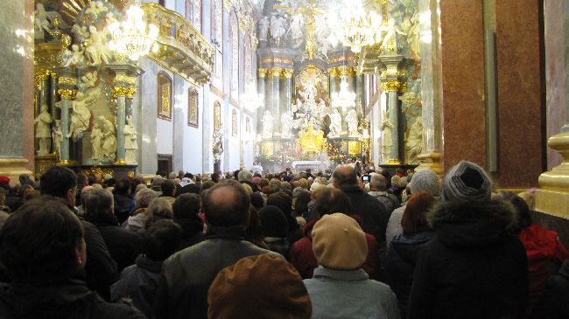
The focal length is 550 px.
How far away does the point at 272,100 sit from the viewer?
1583 inches

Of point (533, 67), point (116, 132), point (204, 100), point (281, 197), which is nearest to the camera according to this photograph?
point (281, 197)

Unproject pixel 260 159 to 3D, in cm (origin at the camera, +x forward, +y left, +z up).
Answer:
(3869, 169, 0)

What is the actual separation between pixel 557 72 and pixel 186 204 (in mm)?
3300

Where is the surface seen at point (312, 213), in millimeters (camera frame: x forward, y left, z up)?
(5035, -260, -497)

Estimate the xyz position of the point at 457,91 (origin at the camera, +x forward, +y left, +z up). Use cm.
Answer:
(700, -220, 87)

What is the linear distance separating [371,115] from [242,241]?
2973 cm

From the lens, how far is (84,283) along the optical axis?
1.95m

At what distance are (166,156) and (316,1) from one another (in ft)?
79.0

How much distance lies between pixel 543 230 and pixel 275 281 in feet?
6.84

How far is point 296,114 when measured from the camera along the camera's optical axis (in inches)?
1591

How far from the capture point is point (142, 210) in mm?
5480

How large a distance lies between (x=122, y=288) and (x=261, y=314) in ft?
6.74

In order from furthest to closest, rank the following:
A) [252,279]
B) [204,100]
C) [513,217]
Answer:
[204,100] > [513,217] > [252,279]

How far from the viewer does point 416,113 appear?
16906 millimetres

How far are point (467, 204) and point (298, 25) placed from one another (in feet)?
128

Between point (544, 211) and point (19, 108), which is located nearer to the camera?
point (544, 211)

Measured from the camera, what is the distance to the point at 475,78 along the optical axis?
6930mm

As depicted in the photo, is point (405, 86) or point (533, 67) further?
point (405, 86)

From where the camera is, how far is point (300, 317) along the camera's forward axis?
170cm

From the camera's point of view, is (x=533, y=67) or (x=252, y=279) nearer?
(x=252, y=279)

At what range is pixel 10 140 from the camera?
29.7 feet

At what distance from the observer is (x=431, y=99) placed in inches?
338
